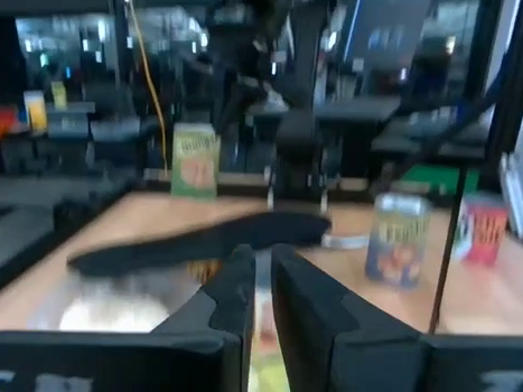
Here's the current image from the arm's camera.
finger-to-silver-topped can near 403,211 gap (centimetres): 37.9
